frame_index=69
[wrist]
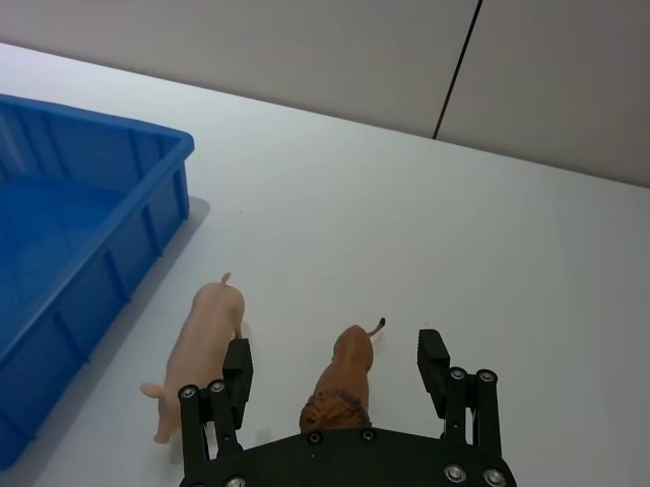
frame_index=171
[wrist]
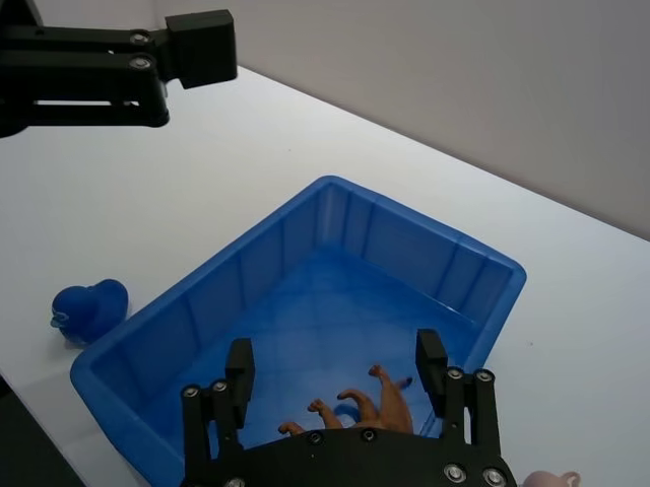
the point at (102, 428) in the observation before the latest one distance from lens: 0.228 m
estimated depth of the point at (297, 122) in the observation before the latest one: 0.503 m
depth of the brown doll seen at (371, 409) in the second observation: 0.267 m
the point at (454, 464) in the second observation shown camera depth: 0.104 m
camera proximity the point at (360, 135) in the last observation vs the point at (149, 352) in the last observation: the point at (149, 352) in the last observation
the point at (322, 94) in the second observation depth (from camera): 0.629 m
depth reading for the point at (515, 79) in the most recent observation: 0.445 m
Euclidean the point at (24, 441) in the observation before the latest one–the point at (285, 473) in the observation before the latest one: 0.196 m
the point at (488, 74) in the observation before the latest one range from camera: 0.453 m
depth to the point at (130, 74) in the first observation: 0.545 m
